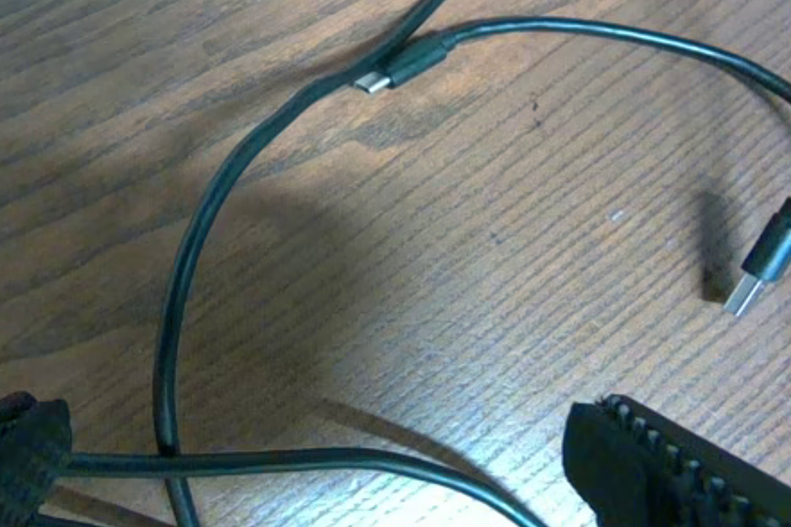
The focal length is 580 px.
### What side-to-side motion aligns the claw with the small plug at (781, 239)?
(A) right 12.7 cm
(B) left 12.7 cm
(A)

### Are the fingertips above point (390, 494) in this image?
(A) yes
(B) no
(A)

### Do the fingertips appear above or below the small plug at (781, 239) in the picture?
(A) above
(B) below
(B)

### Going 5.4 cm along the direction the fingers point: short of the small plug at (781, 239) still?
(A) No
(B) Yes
(B)

